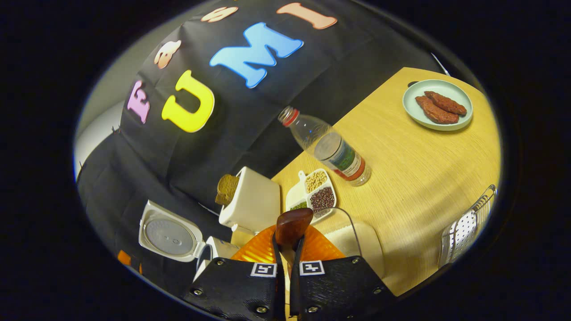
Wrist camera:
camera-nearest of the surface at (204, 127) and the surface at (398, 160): the surface at (398, 160)
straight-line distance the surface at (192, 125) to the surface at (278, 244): 69.7 cm
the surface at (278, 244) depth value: 10.0 cm
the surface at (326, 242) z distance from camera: 9.7 cm
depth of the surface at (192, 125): 55.9 cm
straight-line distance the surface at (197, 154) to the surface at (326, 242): 75.5 cm
